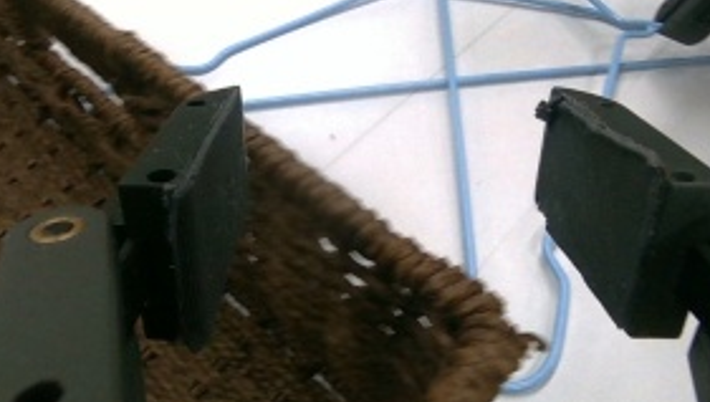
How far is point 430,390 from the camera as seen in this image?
10.2 centimetres

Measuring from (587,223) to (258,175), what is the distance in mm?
84

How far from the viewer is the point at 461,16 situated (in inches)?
13.74

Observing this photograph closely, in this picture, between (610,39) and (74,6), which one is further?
(610,39)

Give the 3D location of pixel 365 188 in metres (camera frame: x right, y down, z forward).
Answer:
(0.005, -0.006, 0.270)

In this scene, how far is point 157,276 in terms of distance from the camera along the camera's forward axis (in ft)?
0.26

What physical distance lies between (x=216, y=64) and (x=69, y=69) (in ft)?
0.32

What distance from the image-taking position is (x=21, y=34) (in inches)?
9.31

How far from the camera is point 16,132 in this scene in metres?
0.29

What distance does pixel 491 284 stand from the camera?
24.0 cm

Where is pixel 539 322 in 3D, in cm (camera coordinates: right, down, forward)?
(7.7, 5.1, 23.0)

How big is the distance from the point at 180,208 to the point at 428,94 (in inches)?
9.74

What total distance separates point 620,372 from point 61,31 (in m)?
0.25

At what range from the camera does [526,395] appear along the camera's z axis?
213 mm

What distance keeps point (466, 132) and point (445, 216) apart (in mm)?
56

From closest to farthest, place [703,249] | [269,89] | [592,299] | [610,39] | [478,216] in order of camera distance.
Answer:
[703,249]
[592,299]
[478,216]
[269,89]
[610,39]

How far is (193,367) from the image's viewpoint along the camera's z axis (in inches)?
8.62

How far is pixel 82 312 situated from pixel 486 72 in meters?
0.29

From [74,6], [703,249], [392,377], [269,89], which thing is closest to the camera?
[703,249]

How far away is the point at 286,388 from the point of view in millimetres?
215

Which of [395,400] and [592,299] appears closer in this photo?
[395,400]

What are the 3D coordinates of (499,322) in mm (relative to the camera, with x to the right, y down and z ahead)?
(28, 23, 107)

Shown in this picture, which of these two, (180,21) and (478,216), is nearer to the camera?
(478,216)
